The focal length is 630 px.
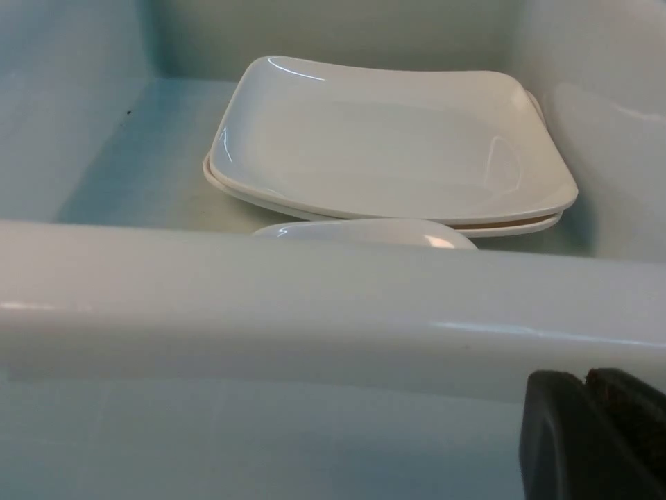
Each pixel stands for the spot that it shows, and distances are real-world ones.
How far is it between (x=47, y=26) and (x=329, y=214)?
8.09 inches

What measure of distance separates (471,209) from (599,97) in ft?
0.381

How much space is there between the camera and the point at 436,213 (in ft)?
1.247

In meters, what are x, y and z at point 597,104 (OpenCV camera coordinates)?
(0.173, -0.095, 0.411)

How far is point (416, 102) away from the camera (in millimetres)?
522

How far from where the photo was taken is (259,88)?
50.7 cm

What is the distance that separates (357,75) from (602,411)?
1.599 feet

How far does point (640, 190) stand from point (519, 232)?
67 mm

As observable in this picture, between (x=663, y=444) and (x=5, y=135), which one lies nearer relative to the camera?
(x=663, y=444)

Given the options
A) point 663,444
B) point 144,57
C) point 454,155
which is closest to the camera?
point 663,444

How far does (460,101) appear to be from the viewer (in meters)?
0.523

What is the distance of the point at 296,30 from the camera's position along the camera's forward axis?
0.581m

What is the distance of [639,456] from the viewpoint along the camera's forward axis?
8.8 centimetres

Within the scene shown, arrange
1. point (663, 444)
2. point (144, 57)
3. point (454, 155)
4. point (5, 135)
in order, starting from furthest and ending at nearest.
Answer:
point (144, 57) → point (454, 155) → point (5, 135) → point (663, 444)

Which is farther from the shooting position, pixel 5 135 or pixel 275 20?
pixel 275 20

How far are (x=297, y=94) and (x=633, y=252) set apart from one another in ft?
0.947

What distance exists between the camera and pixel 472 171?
438 mm

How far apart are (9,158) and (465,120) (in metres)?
0.326

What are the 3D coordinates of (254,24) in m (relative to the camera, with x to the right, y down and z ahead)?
(-0.072, -0.207, 0.580)

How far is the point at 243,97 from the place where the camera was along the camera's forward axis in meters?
0.484

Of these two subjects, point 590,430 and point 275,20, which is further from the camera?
point 275,20

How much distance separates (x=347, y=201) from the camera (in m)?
0.395

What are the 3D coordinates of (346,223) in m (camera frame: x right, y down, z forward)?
(0.007, -0.014, 0.319)
